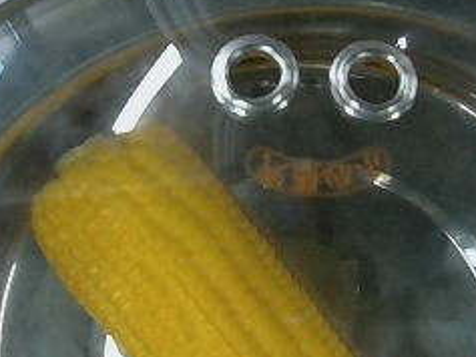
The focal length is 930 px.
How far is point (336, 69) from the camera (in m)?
0.24
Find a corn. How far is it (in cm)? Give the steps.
Pixel: (147, 239)
Edges: (120, 347), (261, 233)
Size in pixels = sqrt((261 - 120)^2 + (347 - 233)^2) = 181 px
Physical size: about 4.8 cm
Depth = focal length * physical size / size in pixels = 930 * 4.8 / 181 = 24.7 cm
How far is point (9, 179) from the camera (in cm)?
22.7
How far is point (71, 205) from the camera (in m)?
0.24
